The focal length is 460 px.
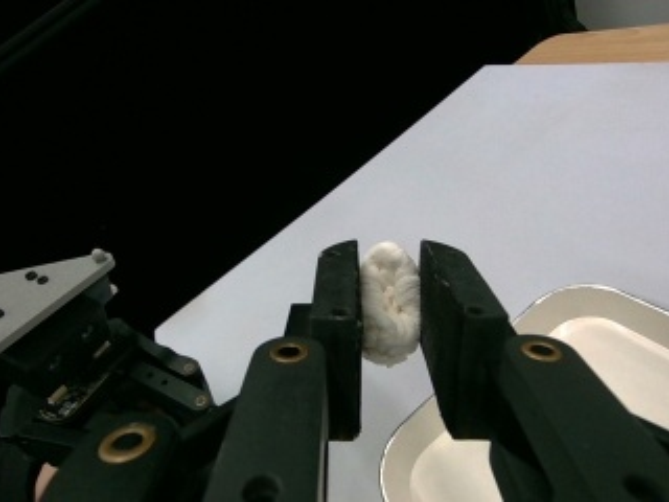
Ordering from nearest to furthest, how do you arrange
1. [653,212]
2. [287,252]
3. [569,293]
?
[569,293] < [653,212] < [287,252]

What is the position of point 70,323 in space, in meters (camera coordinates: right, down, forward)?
(-0.108, 0.029, 0.188)

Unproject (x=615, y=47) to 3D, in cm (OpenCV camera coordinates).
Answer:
(28.4, -20.6, 44.5)

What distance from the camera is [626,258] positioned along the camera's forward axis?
0.243 metres

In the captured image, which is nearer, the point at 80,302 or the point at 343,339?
the point at 343,339

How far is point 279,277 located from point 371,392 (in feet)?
0.659

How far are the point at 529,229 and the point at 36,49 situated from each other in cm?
101.4

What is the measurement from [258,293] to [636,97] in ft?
1.200

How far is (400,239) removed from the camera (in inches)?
15.03

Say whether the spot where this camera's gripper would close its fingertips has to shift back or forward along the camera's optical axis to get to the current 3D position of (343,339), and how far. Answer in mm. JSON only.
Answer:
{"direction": "back", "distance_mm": 37}

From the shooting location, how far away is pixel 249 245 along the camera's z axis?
46.71 inches

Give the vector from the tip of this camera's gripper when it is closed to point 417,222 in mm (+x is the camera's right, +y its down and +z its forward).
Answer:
(58, -31, 276)

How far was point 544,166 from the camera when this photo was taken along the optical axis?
345mm

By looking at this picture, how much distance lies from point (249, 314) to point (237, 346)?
3.8 centimetres

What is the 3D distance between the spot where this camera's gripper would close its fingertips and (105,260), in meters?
0.129

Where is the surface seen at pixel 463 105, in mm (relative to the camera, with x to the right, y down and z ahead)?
(148, -167, 516)

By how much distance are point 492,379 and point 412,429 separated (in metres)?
0.167

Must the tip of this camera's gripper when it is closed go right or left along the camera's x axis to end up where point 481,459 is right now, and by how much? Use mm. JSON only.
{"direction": "right", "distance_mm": 56}

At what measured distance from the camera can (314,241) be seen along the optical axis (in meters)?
0.467

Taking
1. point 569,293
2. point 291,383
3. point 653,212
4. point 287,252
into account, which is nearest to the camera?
point 291,383

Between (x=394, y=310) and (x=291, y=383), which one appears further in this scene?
(x=394, y=310)

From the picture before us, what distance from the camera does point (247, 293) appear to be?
0.463 m

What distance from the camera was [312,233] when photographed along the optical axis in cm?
48.3

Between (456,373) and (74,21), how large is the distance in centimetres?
109.8

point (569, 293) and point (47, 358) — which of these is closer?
point (47, 358)

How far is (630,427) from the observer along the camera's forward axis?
5.1 centimetres

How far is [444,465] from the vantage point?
0.216 meters
